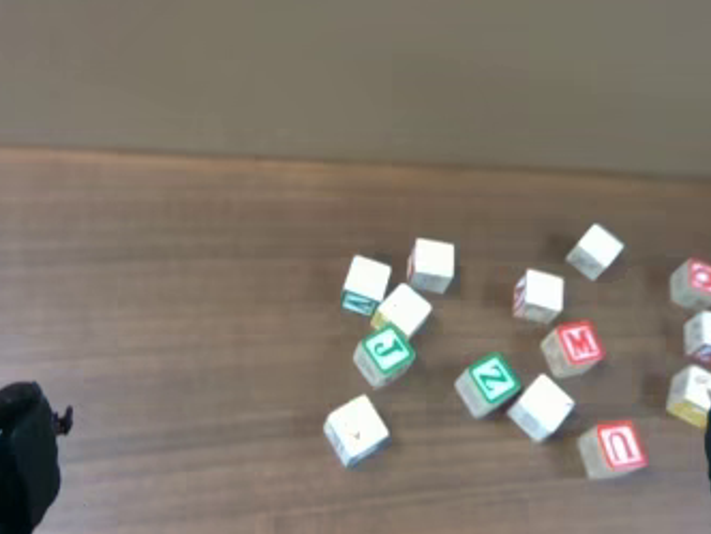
Which gripper-frame move puts the fingers right at the pale cube near (356, 429)? Report lengths in centimetres. Return JSON. Use signs: + is right and up and forward.
=> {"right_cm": -2.4, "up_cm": -27.5, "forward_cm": 26.1}
How should I move, left or right, to get my gripper in line with the green-faced cube near (489, 384)? Return JSON.
=> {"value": "right"}
Measured only along the gripper's pointing direction, how far away from the fingertips is the white cube near (542, 408)? Report lengths in centimetres. Return JSON.
=> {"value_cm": 29.3}
What's the sideways correction so the jaws line up with the white cube near (542, 408)? Report lengths in centimetres. Return JSON. Use signs: + is right.
=> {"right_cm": 10.5}
Robot, how far forward along the gripper's pointing direction is the green-faced cube near (489, 384) from your fingertips? Report lengths in centimetres. Return JSON.
=> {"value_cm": 30.2}
